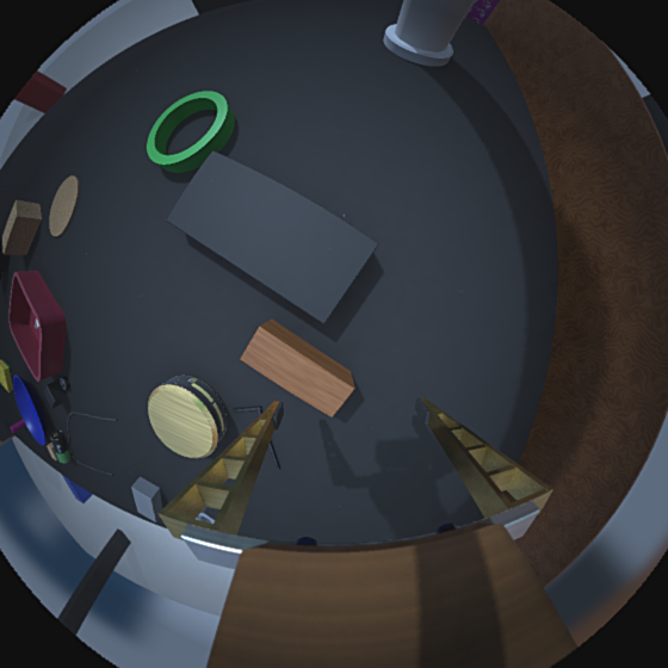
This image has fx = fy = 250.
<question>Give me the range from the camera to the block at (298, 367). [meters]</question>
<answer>0.179m.</answer>
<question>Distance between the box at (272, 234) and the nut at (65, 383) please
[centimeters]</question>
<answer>40.3cm.</answer>
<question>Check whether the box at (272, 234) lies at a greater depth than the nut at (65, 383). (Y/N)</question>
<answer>N.</answer>
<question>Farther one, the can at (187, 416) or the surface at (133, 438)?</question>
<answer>The surface at (133, 438).</answer>
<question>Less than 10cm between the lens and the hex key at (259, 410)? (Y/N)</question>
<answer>N.</answer>
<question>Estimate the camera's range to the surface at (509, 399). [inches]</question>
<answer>9.3in.</answer>
